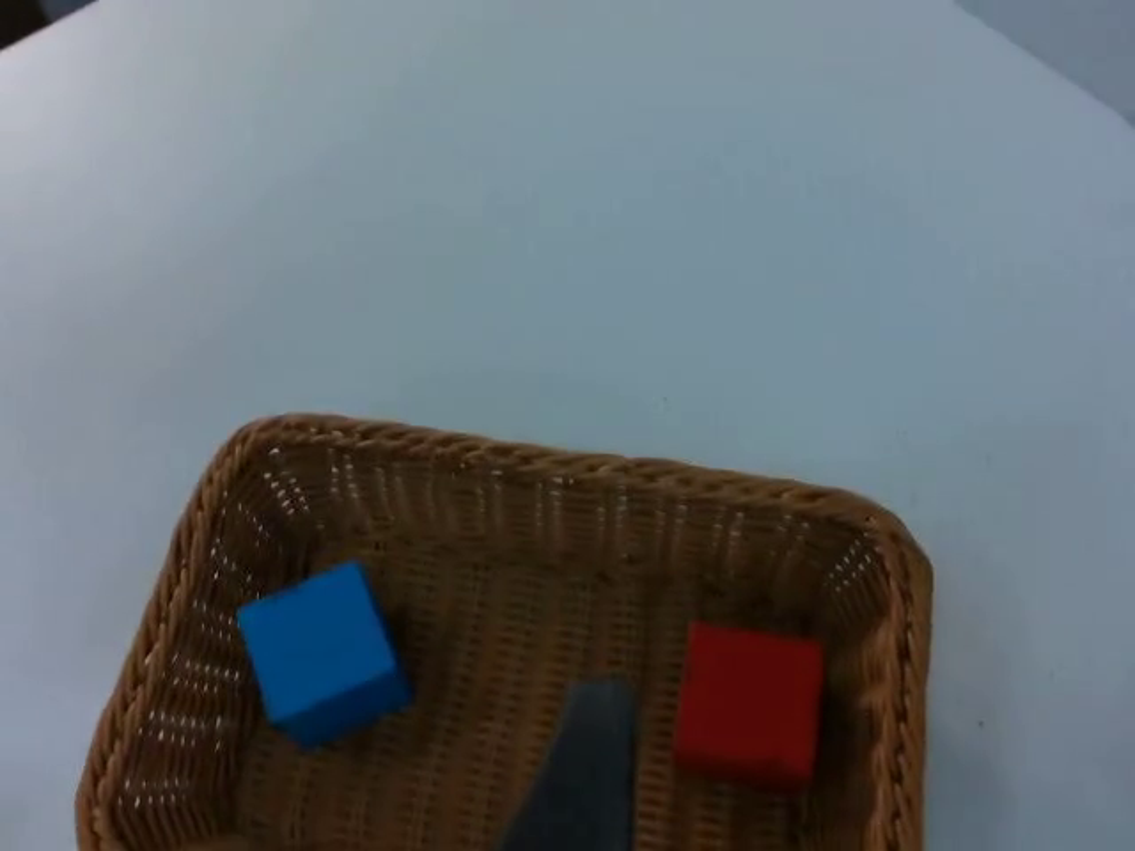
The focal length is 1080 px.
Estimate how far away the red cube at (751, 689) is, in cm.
39.7
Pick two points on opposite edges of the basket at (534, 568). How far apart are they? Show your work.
Actual size ≈ 29.8 cm
Opposite edges: (139, 632), (928, 632)
Apparent size = 928 - 139 = 789 px
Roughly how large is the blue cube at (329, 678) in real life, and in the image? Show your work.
Actual size ≈ 6.6 cm
Opposite edges: (293, 587), (350, 731)
Apparent size = sqrt((350 - 293)^2 + (731 - 587)^2) = 155 px
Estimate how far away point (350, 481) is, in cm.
47.4
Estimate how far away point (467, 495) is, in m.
0.462
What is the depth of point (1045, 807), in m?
0.434
